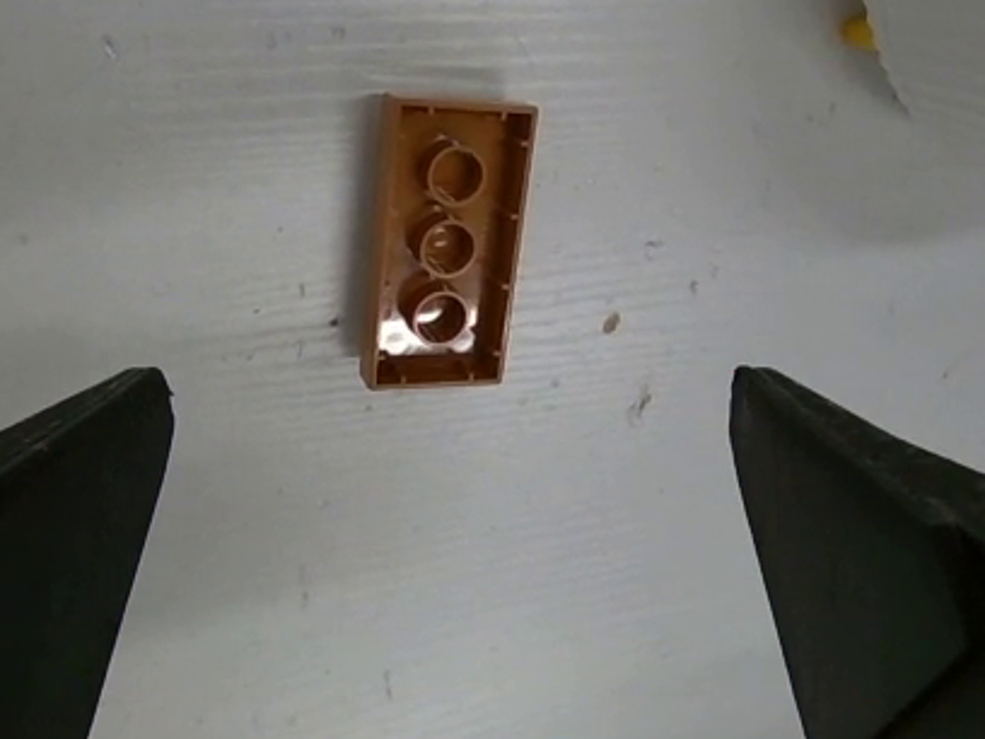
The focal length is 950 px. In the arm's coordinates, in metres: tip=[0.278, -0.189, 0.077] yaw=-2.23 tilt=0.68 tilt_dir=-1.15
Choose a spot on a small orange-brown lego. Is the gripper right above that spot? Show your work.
Small orange-brown lego: pixel (447, 245)
Going straight down, the gripper lands at: (345, 276)
Offset right in the image ≈ 0.021 m
Offset up in the image ≈ 0.007 m
Image right, in the arm's axes = (cos(yaw), sin(yaw)) = (cos(-2.23), sin(-2.23)) = (-0.612, -0.790)
Image up, in the arm's axes = (-sin(yaw), cos(yaw)) = (0.790, -0.612)
Move = offset right * image right + offset up * image up = 0.021 * (-0.612, -0.790) + 0.007 * (0.790, -0.612) = (-0.007, -0.021) m
Target = tip + move = (0.278, -0.189) + (-0.007, -0.021) = (0.271, -0.210) m
Distance to move = sqrt((-0.007)^2 + (-0.021)^2) = 0.022 m
Lined up (within 0.02 m)? 0.022 >= 0.02, so no
